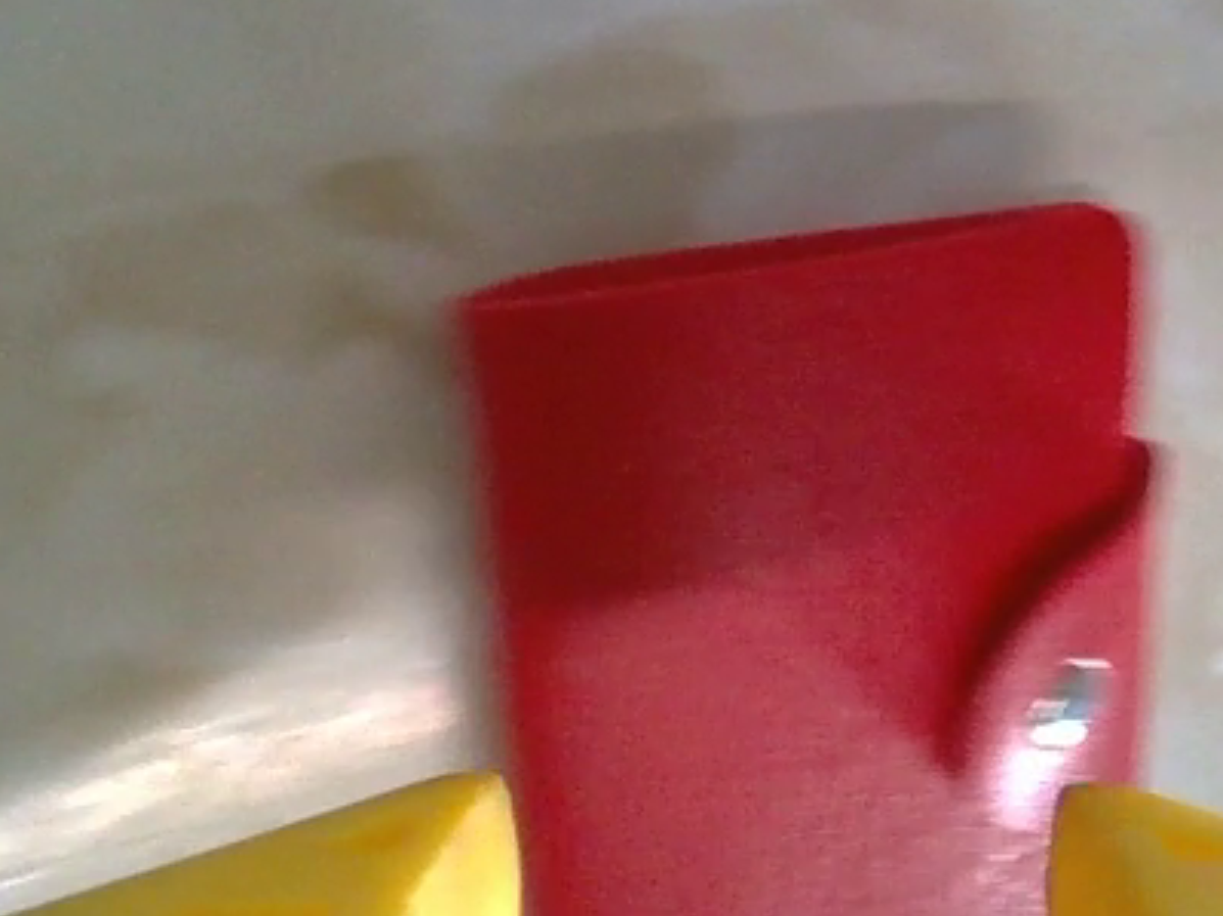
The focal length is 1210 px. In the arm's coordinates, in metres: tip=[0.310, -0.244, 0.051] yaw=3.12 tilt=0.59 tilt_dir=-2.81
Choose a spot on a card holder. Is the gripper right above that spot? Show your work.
Card holder: at (795, 635)
Going straight down, the gripper lands at: (652, 710)
Error right in the picture ≈ 0.015 m
Error up in the picture ≈ 0.004 m
Picture right, in the arm's axes = (cos(yaw), sin(yaw)) = (cos(3.12), sin(3.12)) = (-1.000, 0.022)
Picture up, in the arm's axes = (-sin(yaw), cos(yaw)) = (-0.022, -1.000)
Move = error right * picture right + error up * picture up = 0.015 * (-1.000, 0.022) + 0.004 * (-0.022, -1.000) = (-0.015, -0.004) m
New position = tip + move = (0.310, -0.244) + (-0.015, -0.004) = (0.295, -0.248) m
Distance to move = sqrt((-0.015)^2 + (-0.004)^2) = 0.016 m
Lined up (within 0.02 m)? 0.016 < 0.02, so yes
